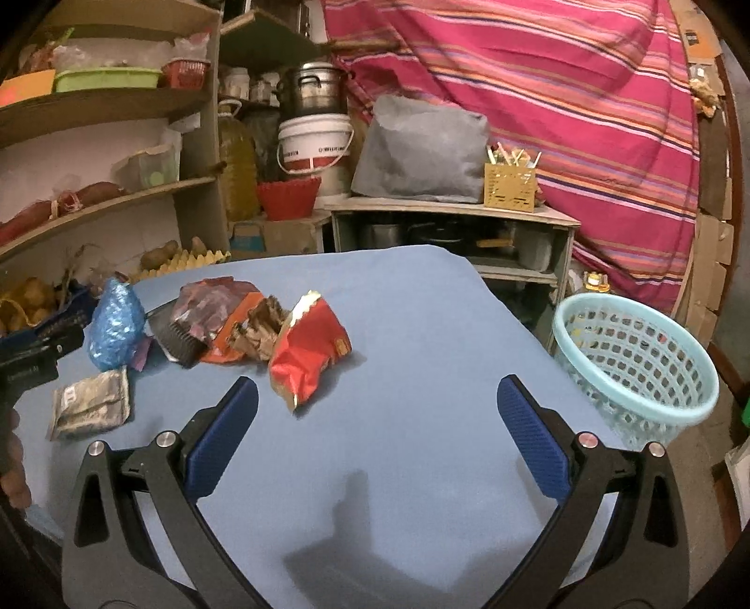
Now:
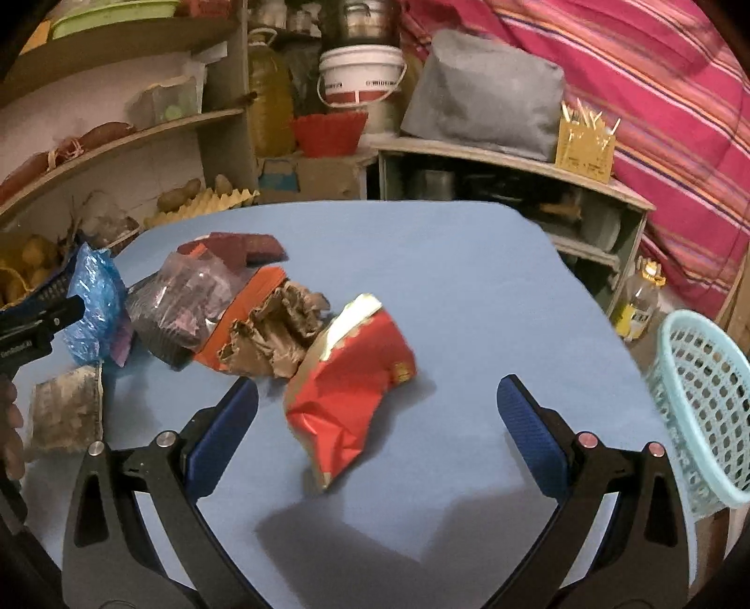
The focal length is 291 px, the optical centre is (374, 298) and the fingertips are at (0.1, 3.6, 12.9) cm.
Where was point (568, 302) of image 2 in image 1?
[489, 312]
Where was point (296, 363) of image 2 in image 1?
[275, 341]
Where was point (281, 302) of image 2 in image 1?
[265, 304]
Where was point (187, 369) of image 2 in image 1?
[195, 368]
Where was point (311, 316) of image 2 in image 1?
[283, 312]
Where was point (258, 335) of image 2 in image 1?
[251, 330]
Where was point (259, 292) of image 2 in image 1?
[250, 305]
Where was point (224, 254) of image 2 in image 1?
[224, 284]
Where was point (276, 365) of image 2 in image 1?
[262, 351]
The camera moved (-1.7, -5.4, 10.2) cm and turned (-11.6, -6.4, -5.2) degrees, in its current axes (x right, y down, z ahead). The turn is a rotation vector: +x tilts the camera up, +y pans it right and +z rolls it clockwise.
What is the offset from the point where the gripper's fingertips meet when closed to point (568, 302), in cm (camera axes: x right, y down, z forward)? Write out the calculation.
Match in image 1: (489, 312)
Lens distortion: too large to triangulate
Estimated depth: about 23.3 cm
Right of the camera: about 18.6 cm
Down from the camera: about 0.4 cm
Offset = (right, down, depth) - fingertips = (18.6, 0.4, 23.3) - (0.1, 3.6, 12.9) = (18.5, -3.2, 10.4) cm
Between the fingers? no
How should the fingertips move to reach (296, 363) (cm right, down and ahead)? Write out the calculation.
Match in image 1: (275, 341)
Lens distortion: small
Without the rotation = (275, 341) rotated by (11.6, 6.4, 5.2) degrees = (310, 274)
Shift in y = 274 - 363 = -89 px
Pixels from centre = 274 - 298 = -24 px
Depth = (focal length * move down - pixels from centre * move ahead) / shift = (291 * (-5.4) - (-24) * 10.2) / (-89) = (-1571.4 - (-244.8)) / (-89) = -1326.6 / (-89) = 14.9 cm
Right of the camera: about -4.1 cm
Down from the camera: about 3.5 cm
Offset = (right, down, depth) - fingertips = (-4.1, 3.5, 14.9) - (0.1, 3.6, 12.9) = (-4.2, -0.1, 2.0) cm
Between the fingers? no
